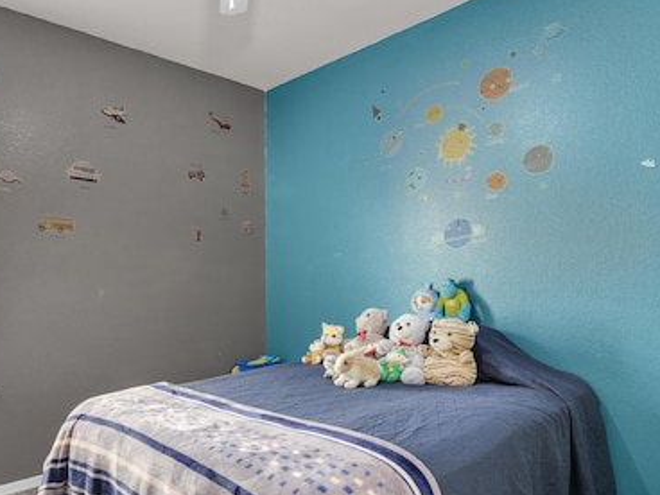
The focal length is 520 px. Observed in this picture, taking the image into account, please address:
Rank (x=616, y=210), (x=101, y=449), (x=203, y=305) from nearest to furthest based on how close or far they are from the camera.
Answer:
(x=101, y=449) → (x=616, y=210) → (x=203, y=305)

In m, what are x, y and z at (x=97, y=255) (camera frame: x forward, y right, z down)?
(3.06, -1.42, 0.05)

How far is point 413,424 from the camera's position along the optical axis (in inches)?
70.5

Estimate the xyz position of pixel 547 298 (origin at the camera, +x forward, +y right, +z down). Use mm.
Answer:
(2587, 1041, 253)

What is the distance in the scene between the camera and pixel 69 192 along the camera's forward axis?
2951 millimetres

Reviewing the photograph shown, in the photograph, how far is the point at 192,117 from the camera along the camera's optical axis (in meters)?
3.60

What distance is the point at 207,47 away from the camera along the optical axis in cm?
330

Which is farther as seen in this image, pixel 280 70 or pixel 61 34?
pixel 280 70

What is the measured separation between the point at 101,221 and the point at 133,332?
729 mm

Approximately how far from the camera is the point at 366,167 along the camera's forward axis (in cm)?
339

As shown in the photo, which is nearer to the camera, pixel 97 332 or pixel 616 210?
pixel 616 210

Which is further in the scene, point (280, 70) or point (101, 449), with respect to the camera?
point (280, 70)

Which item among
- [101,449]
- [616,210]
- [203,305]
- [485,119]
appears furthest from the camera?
[203,305]

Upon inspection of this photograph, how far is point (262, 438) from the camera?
5.20ft

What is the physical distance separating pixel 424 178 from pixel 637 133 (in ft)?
3.47

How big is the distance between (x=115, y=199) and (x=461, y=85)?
213cm

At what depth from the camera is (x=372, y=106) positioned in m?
3.38

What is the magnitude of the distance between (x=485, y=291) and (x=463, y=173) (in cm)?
65

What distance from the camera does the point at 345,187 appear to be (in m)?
3.51

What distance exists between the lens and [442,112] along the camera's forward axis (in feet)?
9.91

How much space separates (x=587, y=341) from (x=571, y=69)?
1.26m

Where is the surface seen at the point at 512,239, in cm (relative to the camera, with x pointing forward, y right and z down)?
(271, 91, -3)

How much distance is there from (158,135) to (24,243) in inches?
43.6
